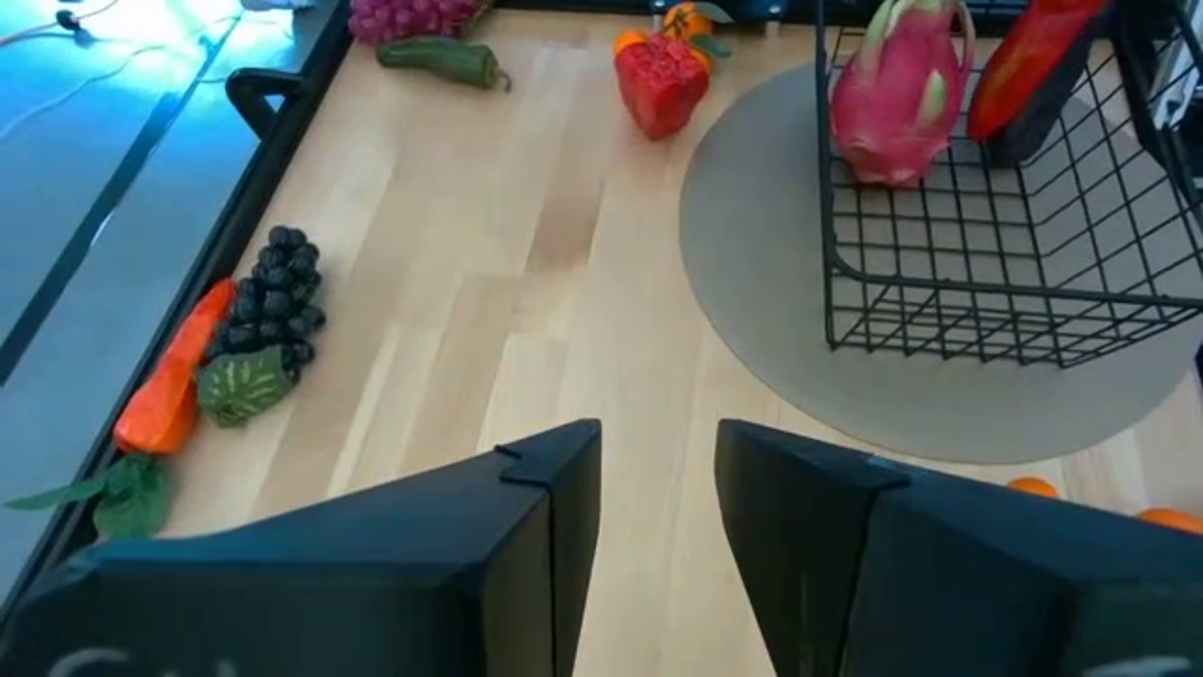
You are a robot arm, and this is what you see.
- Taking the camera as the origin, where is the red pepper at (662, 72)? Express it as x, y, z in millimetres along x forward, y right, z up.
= [474, 43, 212]
